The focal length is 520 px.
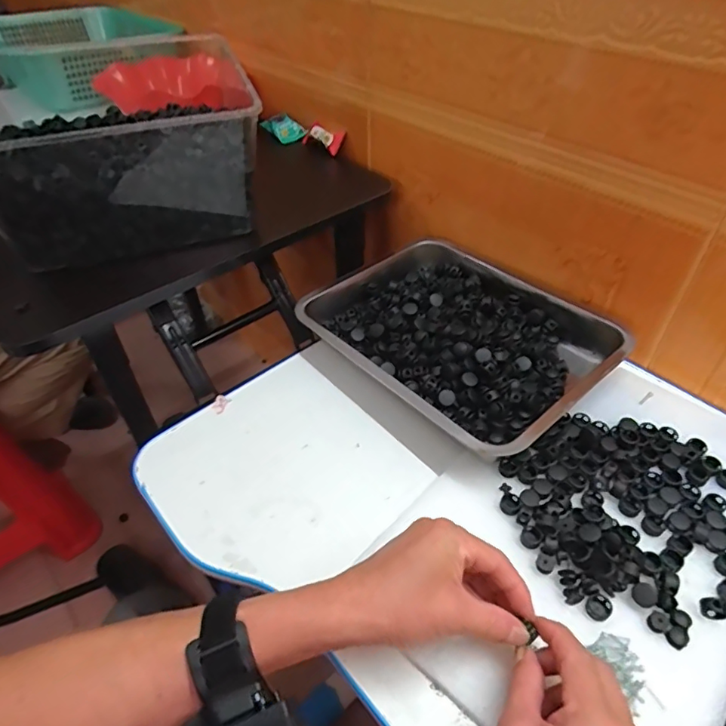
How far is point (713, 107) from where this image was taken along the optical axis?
41.9cm

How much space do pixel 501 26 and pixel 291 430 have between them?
0.457 m

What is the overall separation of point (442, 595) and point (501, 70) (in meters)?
0.507

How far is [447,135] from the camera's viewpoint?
648 millimetres

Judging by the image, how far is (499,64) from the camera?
538mm

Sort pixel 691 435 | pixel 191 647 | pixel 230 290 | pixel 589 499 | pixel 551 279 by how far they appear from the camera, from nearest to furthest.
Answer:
pixel 191 647, pixel 589 499, pixel 691 435, pixel 551 279, pixel 230 290

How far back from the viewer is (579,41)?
1.539ft

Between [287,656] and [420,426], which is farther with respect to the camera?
[420,426]

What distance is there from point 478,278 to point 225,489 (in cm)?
38.7

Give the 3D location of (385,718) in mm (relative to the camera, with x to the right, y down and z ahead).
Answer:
(15, 237, 345)

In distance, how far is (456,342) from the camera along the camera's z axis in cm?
54.4

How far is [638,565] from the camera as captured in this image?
1.304 feet

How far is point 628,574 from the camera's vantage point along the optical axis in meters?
0.396

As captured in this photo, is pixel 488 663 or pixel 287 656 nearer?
pixel 287 656

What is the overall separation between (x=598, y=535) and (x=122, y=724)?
35.2 centimetres

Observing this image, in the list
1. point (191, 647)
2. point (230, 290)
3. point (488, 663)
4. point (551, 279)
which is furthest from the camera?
point (230, 290)

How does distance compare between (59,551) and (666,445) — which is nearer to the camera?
(666,445)

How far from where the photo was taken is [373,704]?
0.347 m

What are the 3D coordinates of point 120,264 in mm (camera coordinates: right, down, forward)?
(-281, -114, 600)

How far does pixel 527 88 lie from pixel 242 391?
43.5cm

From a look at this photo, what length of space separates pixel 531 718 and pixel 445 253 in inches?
20.92

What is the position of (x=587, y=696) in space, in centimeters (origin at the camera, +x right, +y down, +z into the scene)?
(12.5, 18.6, 28.9)

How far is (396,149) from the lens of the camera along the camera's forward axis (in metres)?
0.716
